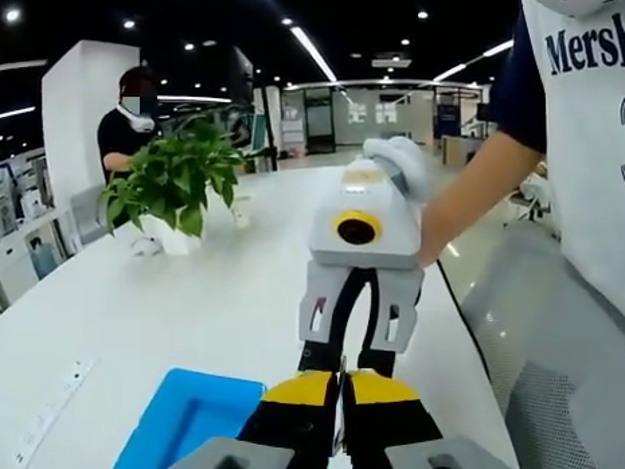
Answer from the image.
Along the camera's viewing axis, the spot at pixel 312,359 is 17 cm out.
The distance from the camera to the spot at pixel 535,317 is 26 cm.
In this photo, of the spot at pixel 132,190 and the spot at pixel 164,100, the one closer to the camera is the spot at pixel 132,190.
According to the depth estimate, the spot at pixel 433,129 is 536 cm from the camera.
